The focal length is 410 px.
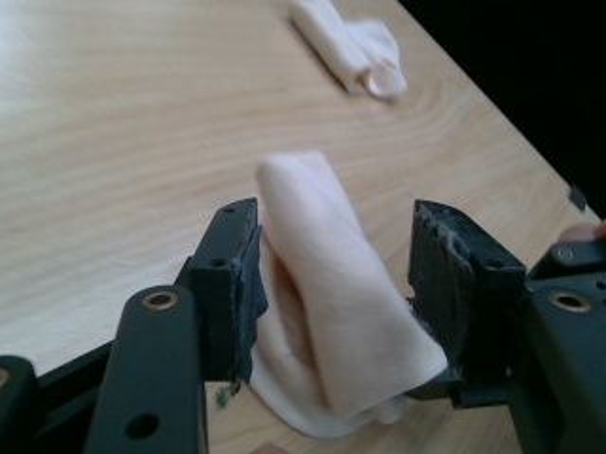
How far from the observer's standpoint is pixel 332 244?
10.7 cm

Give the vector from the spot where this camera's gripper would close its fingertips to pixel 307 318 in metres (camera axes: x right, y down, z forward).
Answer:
(-0.006, 0.020, 0.011)

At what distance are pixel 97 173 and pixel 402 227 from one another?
0.156 m

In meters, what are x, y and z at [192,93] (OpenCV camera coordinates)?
(-0.054, -0.064, 0.197)

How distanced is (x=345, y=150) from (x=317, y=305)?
144 mm

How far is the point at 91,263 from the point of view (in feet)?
0.409

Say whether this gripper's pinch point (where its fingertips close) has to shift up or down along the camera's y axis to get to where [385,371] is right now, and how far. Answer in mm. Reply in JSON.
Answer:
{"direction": "down", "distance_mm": 32}

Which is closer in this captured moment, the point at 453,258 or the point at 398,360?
the point at 453,258

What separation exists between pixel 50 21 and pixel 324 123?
0.476 ft

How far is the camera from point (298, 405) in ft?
0.429

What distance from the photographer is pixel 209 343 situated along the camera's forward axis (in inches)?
3.03

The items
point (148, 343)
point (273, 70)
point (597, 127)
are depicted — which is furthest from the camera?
point (597, 127)

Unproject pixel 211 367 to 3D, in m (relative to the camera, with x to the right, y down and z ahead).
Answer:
(-0.018, 0.027, 0.079)

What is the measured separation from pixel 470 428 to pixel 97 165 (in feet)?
0.592

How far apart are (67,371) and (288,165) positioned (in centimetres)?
7.7

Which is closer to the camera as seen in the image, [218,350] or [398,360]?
[218,350]

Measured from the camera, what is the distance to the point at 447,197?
28.2 cm

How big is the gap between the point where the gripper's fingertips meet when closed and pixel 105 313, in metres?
0.068

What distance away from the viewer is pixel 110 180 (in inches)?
5.71

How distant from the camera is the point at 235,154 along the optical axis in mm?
189

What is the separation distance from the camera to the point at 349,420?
0.138m

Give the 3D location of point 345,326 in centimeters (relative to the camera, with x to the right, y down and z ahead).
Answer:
(1.2, 2.8, 11.7)

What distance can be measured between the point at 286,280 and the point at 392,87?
233 millimetres

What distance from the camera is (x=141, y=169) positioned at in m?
0.155

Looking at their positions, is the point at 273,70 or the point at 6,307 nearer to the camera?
the point at 6,307

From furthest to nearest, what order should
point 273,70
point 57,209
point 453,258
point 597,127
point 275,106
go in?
point 597,127 → point 273,70 → point 275,106 → point 57,209 → point 453,258

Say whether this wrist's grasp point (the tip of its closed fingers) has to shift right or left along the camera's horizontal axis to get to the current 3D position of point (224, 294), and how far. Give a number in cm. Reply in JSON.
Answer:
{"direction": "left", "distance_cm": 2.2}
